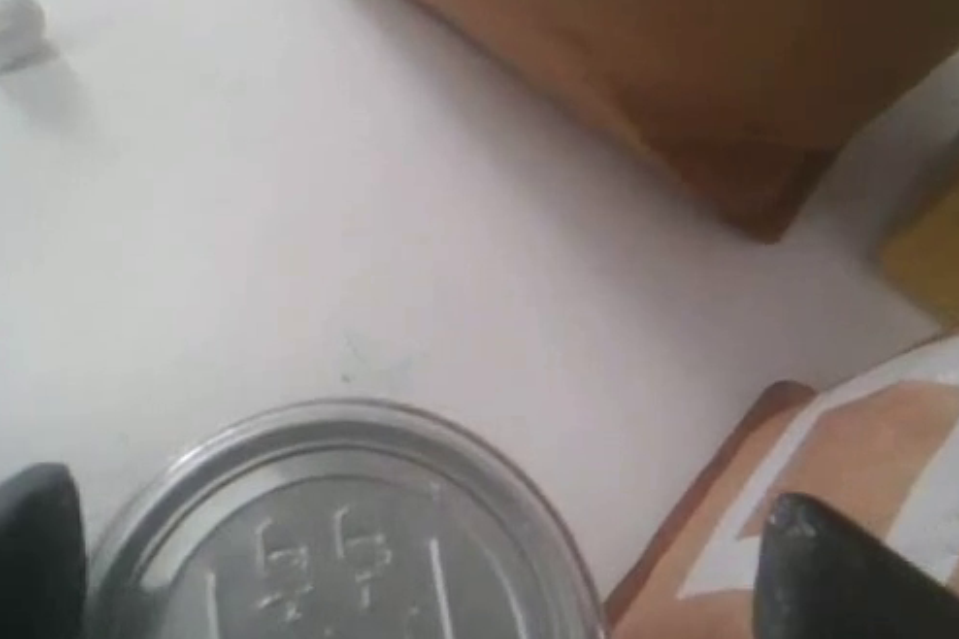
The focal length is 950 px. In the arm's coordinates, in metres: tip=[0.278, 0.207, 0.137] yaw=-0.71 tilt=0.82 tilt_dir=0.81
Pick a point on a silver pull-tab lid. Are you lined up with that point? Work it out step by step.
Silver pull-tab lid: at (346, 620)
Spot straight below the gripper: (418, 569)
Gap right in the picture ≈ -0.009 m
Gap up in the picture ≈ -0.006 m
Picture right, in the arm's axes = (cos(yaw), sin(yaw)) = (cos(-0.71), sin(-0.71)) = (0.758, -0.652)
Picture up, in the arm's axes = (-sin(yaw), cos(yaw)) = (0.652, 0.758)
Move = gap right × picture right + gap up × picture up = -0.009 × (0.758, -0.652) + (-0.006) × (0.652, 0.758) = (-0.011, 0.001) m
New position = tip + move = (0.278, 0.207) + (-0.011, 0.001) = (0.267, 0.208) m
Distance to move = √((-0.011)² + 0.001²) = 0.011 m
Lined up (within 0.02 m)? 0.011 < 0.02, so yes
